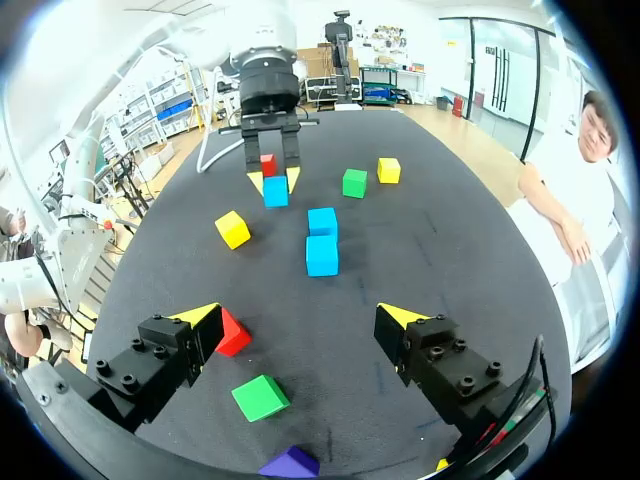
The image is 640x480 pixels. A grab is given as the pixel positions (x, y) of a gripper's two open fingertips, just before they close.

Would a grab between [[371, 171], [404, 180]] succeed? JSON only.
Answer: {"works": true}

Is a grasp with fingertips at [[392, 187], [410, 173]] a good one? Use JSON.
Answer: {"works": false, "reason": "slips"}

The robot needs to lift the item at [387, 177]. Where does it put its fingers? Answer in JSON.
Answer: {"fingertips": [[372, 174], [402, 175]]}

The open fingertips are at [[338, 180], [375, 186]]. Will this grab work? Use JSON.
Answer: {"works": true}

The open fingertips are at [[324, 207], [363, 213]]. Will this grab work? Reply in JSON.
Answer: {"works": false, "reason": "misses"}

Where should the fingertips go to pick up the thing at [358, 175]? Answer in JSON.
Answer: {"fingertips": [[337, 185], [372, 190]]}

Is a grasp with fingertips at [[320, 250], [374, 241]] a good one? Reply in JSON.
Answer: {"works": false, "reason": "finger_hits_object"}

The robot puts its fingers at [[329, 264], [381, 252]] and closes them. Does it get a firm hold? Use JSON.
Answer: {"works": false, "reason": "finger_hits_object"}

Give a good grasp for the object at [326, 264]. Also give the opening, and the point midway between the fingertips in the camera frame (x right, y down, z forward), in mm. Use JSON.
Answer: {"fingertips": [[298, 262], [347, 259]], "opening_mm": 51, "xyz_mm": [18, 30, 219]}

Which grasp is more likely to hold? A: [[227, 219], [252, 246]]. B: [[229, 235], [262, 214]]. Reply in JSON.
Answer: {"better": "A", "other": "finger_hits_object"}

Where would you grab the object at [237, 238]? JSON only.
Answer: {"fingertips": [[217, 246], [251, 223]]}

